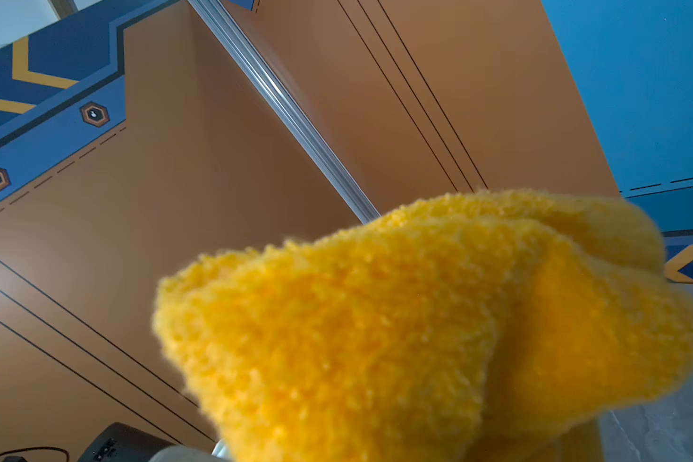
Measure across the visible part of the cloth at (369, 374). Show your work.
Real size ≈ 9.8 cm
Edges: (184, 374), (688, 374)
Size in the image = 688 - 184 = 504 px
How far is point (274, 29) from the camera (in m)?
0.67
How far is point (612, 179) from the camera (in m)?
0.45
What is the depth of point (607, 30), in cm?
34.4
